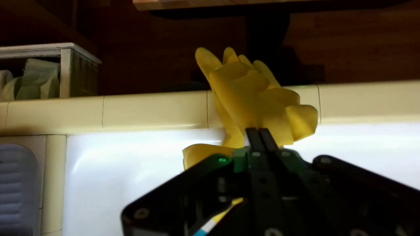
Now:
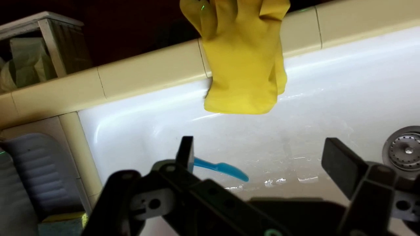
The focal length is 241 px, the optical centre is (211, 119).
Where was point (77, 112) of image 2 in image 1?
[67, 136]
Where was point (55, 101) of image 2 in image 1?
[49, 119]
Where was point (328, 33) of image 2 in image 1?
[327, 110]
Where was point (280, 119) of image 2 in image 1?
hidden
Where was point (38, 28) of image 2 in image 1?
[58, 55]
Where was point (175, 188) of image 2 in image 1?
on the gripper
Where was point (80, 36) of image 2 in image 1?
[94, 71]
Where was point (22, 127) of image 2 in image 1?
[3, 139]
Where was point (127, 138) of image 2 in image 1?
[107, 177]
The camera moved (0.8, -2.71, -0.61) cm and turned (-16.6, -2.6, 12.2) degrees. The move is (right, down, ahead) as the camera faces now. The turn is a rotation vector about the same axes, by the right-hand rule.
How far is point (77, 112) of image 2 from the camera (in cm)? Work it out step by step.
In image 1: (67, 136)
Lens distortion: small
With the camera's turn undone = (67, 136) rotated by (16.6, 2.6, -12.2) degrees = (80, 95)
Disparity in y = 95 - 112 = -17 px
Pixels from centre = 95 - 119 = -24 px
Depth = (focal length * move down - pixels from centre * move ahead) / disparity = (241 * (-2.71) - (-24) * (-0.61)) / (-17) = (-653.11 - 14.64) / (-17) = -667.75 / (-17) = 39.3 cm
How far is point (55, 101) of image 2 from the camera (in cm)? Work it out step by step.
In image 1: (49, 119)
Lens distortion: small
With the camera's turn undone = (49, 119) rotated by (16.6, 2.6, -12.2) degrees = (57, 83)
Disparity in y = 83 - 101 = -18 px
Pixels from centre = 83 - 119 = -36 px
Depth = (focal length * move down - pixels from centre * move ahead) / disparity = (241 * (-2.71) - (-36) * (-0.61)) / (-18) = (-653.11 - 21.96) / (-18) = -675.07 / (-18) = 37.5 cm
